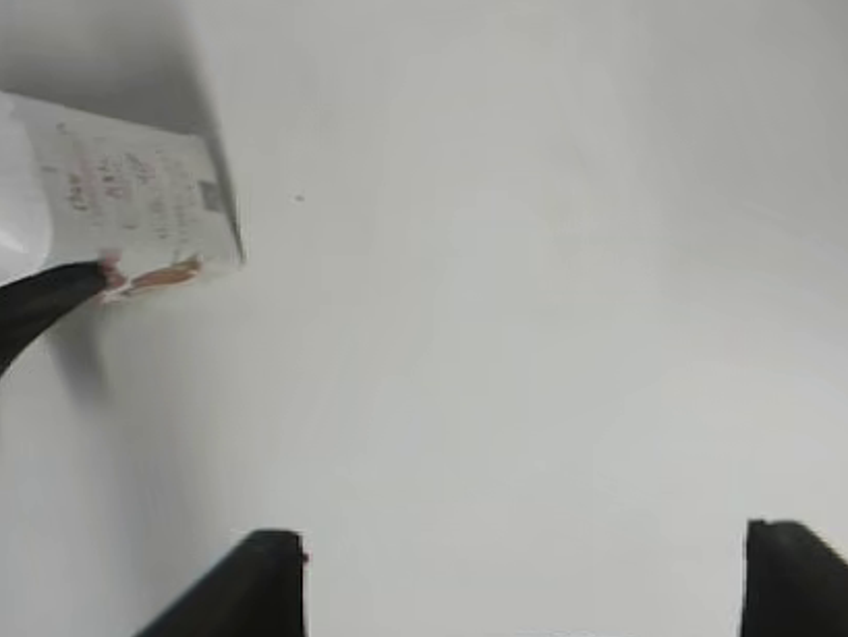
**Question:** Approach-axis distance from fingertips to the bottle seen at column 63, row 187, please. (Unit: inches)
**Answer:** The bottle seen at column 63, row 187 is 8.2 inches ahead.

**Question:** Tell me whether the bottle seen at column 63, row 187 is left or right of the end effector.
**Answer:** From what I can see, left.

